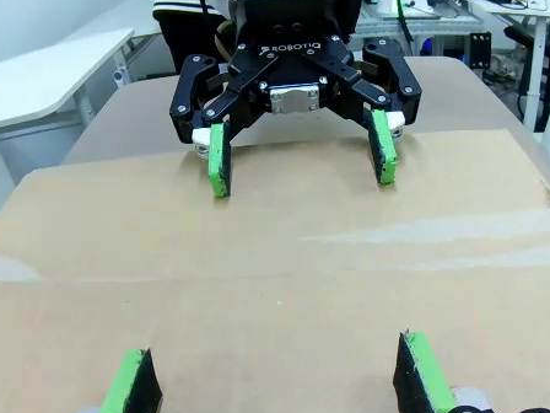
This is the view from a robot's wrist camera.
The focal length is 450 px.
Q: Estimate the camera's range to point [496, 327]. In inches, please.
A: 6.8 in
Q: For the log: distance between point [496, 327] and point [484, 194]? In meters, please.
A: 0.099 m
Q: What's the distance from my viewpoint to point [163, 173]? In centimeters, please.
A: 29.0 cm
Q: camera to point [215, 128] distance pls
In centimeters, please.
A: 27.4 cm
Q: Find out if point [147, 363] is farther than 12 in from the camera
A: No
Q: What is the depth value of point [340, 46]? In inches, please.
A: 12.0 in
